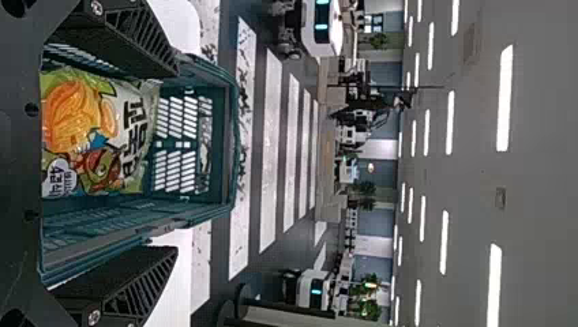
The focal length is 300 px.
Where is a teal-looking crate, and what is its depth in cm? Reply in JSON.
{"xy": [94, 226], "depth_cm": 30.5}
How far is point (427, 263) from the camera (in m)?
7.161
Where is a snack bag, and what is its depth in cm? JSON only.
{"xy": [98, 109], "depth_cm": 33.1}
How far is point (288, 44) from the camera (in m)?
3.478
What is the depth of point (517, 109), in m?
3.257
